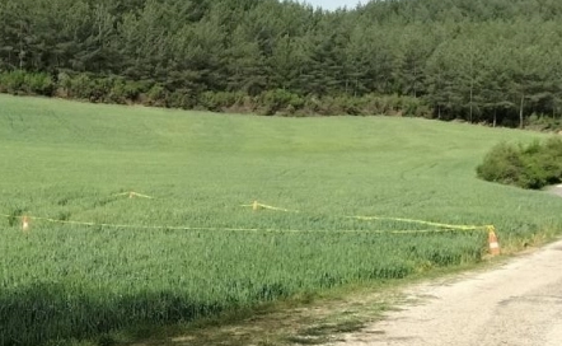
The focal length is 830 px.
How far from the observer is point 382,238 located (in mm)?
19232

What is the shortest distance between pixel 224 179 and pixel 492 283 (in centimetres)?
2976

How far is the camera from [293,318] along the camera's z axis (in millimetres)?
10548

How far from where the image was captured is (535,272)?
51.7ft

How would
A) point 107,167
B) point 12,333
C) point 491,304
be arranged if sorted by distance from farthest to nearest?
point 107,167
point 491,304
point 12,333

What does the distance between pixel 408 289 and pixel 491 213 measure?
1552 cm

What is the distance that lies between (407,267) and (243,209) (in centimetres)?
1166

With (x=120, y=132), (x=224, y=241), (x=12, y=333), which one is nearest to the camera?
(x=12, y=333)

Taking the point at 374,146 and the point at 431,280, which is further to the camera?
the point at 374,146

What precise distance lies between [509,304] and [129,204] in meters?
17.9

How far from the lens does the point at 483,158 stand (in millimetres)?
65219

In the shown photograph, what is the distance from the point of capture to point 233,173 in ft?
157

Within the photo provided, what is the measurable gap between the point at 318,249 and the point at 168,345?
7.72 m

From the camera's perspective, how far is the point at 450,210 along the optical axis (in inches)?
1111

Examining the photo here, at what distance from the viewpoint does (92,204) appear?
2736 cm

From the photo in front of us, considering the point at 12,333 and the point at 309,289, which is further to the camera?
the point at 309,289

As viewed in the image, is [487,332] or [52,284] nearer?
[487,332]

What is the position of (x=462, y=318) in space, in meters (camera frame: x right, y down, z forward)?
(2.31, 1.85, 10.35)

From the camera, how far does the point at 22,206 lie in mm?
25531

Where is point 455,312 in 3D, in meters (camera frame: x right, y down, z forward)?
(2.33, 1.86, 10.86)

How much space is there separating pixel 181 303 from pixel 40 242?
674cm

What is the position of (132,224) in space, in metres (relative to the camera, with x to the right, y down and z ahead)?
(-3.73, 1.31, 21.10)

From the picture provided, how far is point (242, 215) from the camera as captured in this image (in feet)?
79.0
